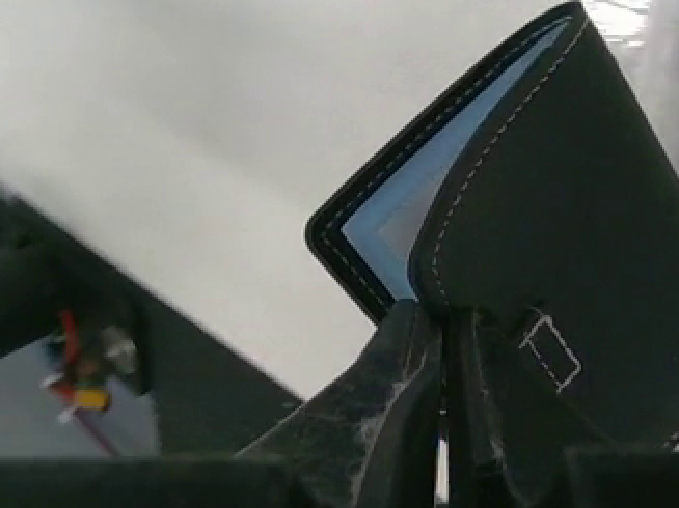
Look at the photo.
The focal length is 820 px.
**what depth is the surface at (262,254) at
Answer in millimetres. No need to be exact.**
363

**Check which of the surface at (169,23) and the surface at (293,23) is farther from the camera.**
surface at (169,23)

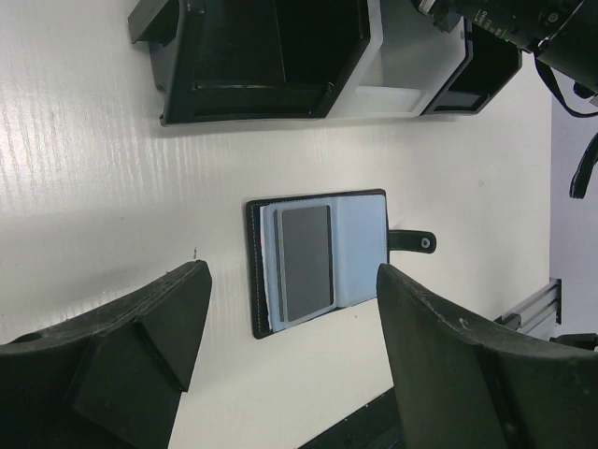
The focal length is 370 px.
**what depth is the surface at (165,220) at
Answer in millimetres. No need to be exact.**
230

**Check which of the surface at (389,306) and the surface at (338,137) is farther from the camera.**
surface at (338,137)

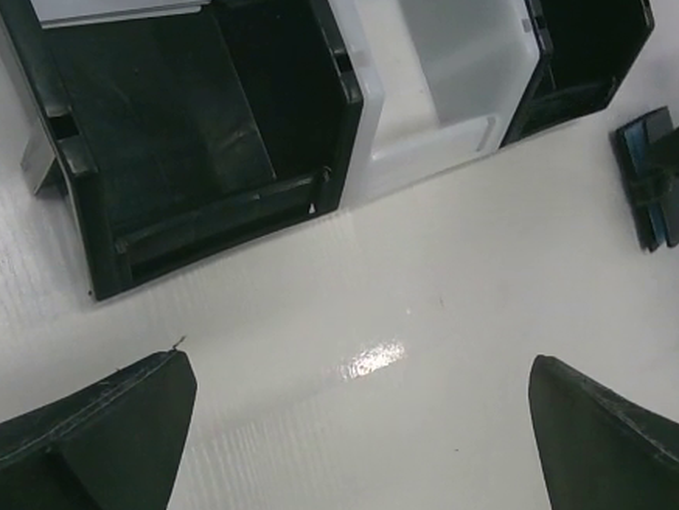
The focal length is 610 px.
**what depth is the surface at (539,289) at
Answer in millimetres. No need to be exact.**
414

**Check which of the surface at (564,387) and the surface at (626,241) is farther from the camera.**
surface at (626,241)

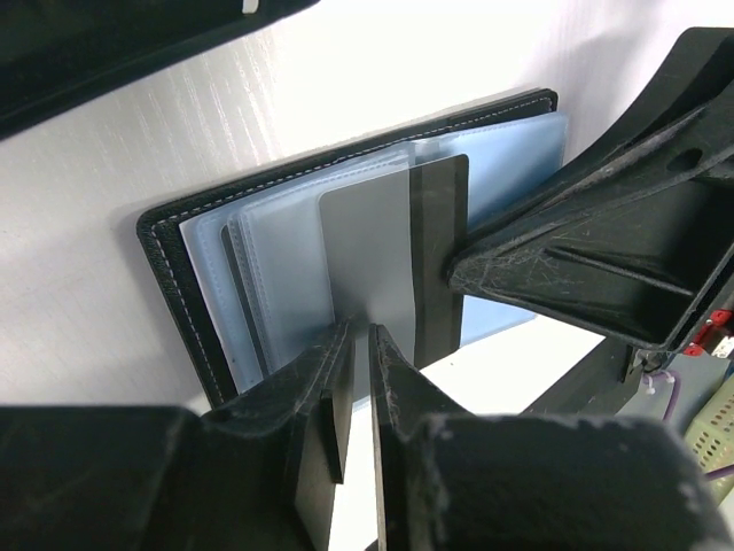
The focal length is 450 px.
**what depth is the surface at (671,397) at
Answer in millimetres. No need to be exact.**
525

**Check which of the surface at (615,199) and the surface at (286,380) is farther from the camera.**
surface at (615,199)

